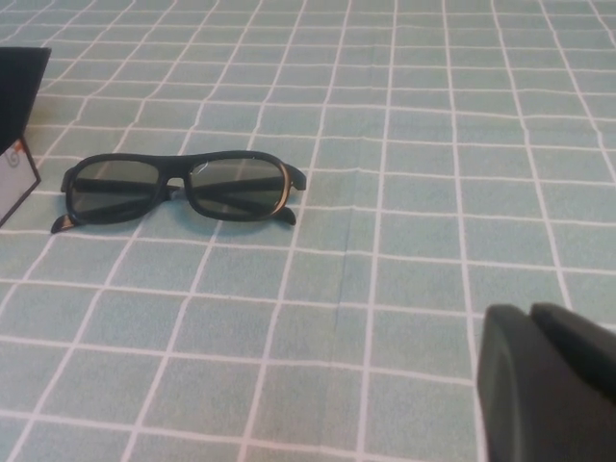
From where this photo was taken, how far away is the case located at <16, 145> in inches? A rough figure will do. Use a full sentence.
The camera is separated from the case located at <16, 145> by 15 in.
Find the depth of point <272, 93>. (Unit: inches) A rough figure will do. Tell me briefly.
The camera sees point <272, 93> at a depth of 19 in.
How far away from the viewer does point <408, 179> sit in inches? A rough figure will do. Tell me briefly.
The depth at point <408, 179> is 15 in.
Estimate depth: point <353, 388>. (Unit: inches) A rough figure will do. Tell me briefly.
The camera is separated from point <353, 388> by 11 in.
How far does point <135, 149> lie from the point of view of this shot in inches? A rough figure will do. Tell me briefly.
Point <135, 149> appears at a camera distance of 17 in.
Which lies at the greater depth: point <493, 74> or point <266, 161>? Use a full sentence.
Out of point <493, 74> and point <266, 161>, the one further from the camera is point <493, 74>.
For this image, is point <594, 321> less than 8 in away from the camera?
Nope.
